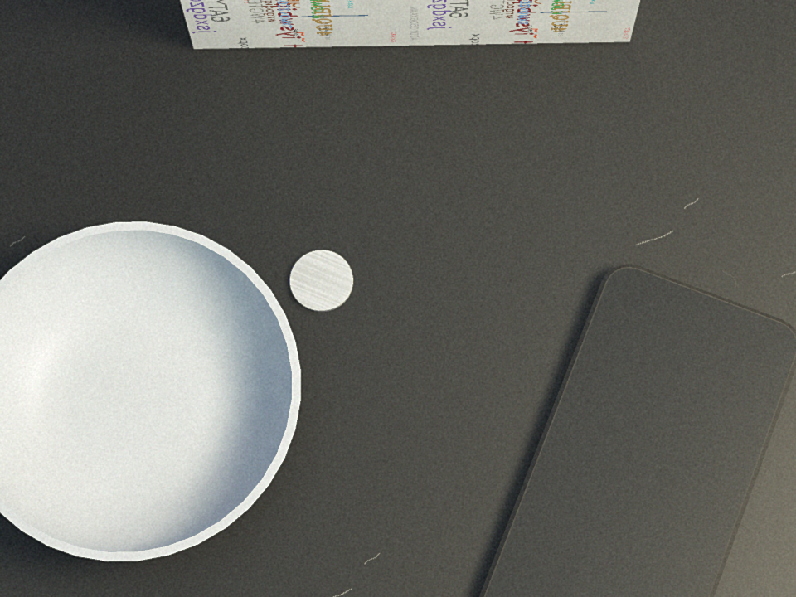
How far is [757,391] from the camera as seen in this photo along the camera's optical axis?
2.337 feet

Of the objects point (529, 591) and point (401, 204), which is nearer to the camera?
point (529, 591)

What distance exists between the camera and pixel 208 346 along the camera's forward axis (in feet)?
2.372

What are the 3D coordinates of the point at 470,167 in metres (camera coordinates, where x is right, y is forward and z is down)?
(0.026, 0.744, -0.047)

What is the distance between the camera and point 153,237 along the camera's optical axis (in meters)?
0.710

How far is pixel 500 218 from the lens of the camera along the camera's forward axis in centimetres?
73.9

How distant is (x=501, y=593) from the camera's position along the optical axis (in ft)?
2.280

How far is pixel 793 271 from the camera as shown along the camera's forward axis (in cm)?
73.2

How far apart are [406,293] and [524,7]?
0.360 feet

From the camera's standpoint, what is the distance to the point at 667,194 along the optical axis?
741 mm

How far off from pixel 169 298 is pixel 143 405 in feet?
0.129

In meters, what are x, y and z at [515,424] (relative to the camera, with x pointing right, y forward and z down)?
(0.041, 0.719, 0.044)

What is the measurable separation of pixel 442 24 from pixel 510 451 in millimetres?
155

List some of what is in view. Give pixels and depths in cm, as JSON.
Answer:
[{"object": "bowl", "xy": [139, 390], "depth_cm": 71.9}]

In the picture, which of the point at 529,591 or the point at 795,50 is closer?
the point at 529,591

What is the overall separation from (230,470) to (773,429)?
0.618 feet

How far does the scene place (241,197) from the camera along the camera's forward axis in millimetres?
742
